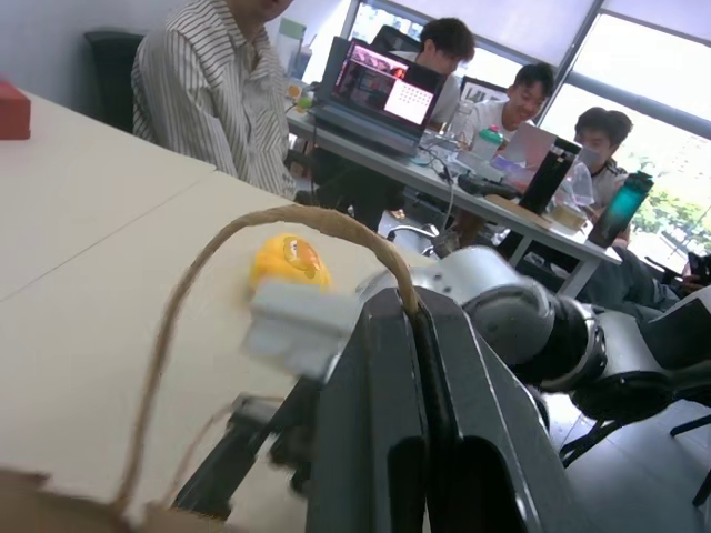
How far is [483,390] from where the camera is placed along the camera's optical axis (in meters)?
0.06

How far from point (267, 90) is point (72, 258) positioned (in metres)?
0.88

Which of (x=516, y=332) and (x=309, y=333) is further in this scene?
(x=516, y=332)

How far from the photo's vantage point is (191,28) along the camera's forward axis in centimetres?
96.8

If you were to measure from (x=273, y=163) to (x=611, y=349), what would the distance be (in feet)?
3.54

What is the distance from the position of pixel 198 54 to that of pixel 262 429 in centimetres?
100.2

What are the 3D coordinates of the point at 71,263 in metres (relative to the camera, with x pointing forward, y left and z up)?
(0.404, 0.257, 0.005)

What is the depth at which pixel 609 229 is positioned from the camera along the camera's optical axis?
3.583 feet

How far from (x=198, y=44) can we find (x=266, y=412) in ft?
3.32

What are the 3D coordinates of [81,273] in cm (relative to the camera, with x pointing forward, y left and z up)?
(39.6, 24.2, -0.4)

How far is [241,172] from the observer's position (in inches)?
43.99

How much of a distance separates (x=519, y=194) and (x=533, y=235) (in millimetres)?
182

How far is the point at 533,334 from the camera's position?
0.27 m

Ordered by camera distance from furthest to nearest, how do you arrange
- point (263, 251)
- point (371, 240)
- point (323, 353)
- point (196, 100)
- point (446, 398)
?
1. point (196, 100)
2. point (263, 251)
3. point (323, 353)
4. point (371, 240)
5. point (446, 398)

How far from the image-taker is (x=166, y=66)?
0.96m

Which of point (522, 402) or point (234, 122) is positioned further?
point (234, 122)

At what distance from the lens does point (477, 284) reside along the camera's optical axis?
0.822 ft

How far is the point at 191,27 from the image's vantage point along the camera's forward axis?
97.0 cm

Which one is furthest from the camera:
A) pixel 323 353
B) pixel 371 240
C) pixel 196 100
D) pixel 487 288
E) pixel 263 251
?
pixel 196 100

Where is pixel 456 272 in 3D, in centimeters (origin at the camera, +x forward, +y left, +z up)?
(26.1, -6.4, -0.2)

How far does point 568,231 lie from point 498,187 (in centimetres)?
22.2

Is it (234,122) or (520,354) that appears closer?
(520,354)

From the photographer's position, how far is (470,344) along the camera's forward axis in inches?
2.79
